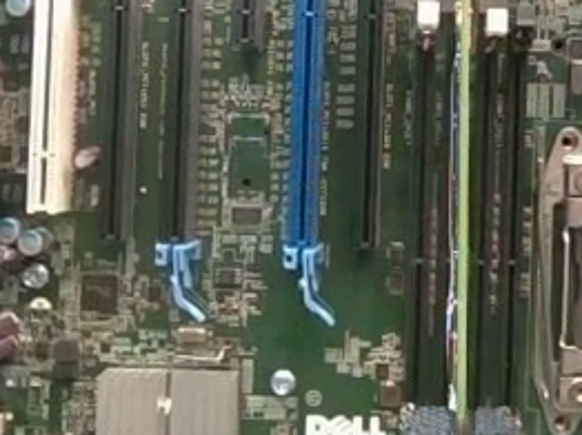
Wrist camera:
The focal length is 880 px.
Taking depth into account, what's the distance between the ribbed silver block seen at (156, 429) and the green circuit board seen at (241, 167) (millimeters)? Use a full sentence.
The green circuit board seen at (241, 167) lies at a distance from the ribbed silver block seen at (156, 429) of about 90 millimetres.

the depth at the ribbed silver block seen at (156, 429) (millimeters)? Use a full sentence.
The ribbed silver block seen at (156, 429) is at a depth of 305 millimetres.

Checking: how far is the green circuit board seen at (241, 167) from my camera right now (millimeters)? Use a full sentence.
Looking through the camera, the green circuit board seen at (241, 167) is about 301 millimetres away.

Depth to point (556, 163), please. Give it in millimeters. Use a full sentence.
The distance between the lens and point (556, 163) is 287 millimetres.

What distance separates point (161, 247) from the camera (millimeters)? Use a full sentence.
Looking through the camera, point (161, 247) is about 293 millimetres away.

